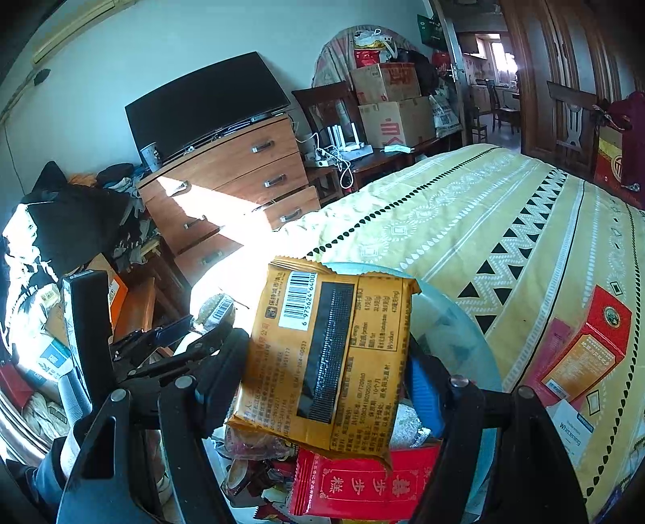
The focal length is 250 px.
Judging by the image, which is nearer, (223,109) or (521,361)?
(521,361)

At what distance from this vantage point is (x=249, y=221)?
1.123 metres

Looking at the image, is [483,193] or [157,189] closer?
[483,193]

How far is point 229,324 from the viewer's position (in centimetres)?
21.4

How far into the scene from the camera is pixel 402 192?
2.213ft

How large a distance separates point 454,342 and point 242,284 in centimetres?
43.8

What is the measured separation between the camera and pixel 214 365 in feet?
0.264

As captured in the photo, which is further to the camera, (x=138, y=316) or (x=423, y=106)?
(x=423, y=106)

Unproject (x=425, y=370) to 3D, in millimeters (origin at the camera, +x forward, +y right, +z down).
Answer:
(81, 39, 38)

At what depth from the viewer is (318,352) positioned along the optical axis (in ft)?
0.314

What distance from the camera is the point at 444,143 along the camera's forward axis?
1522 mm

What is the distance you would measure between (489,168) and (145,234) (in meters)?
1.464

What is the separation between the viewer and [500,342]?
0.291m

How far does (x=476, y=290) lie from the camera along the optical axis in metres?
0.372

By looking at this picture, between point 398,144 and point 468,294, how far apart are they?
1293 mm

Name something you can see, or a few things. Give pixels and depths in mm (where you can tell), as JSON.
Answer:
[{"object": "orange snack packet", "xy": [323, 355], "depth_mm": 95}, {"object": "bowl", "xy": [456, 323], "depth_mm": 223}, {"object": "red snack packet", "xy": [363, 488]}]

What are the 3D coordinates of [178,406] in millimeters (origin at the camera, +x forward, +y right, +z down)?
(58, -44, 43)

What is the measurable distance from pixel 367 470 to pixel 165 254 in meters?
1.219
